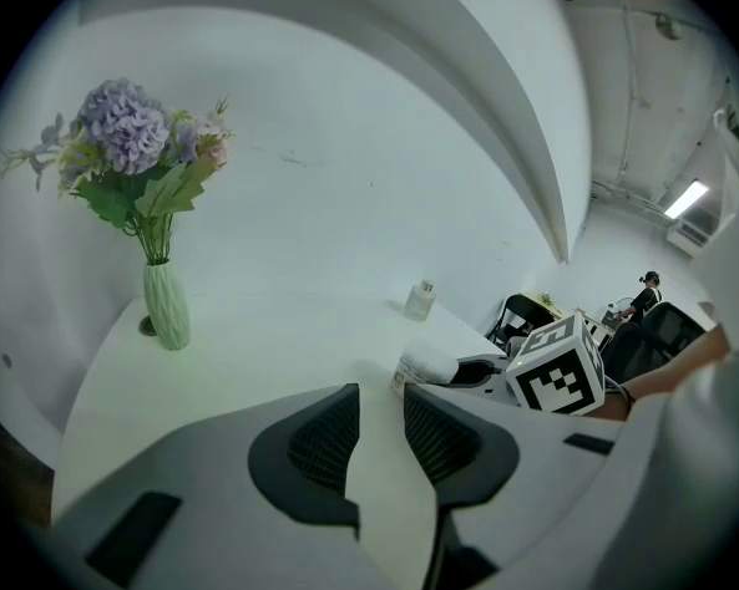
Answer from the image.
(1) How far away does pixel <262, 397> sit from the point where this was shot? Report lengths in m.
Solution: 0.205m from the camera.
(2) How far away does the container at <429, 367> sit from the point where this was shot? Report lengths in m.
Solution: 0.222m from the camera.
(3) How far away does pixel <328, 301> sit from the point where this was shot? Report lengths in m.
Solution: 0.442m from the camera.
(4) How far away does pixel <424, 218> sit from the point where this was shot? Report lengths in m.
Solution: 0.517m from the camera.
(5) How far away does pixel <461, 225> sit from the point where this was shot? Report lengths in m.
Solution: 0.618m from the camera.
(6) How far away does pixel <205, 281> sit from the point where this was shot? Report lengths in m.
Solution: 0.313m from the camera.
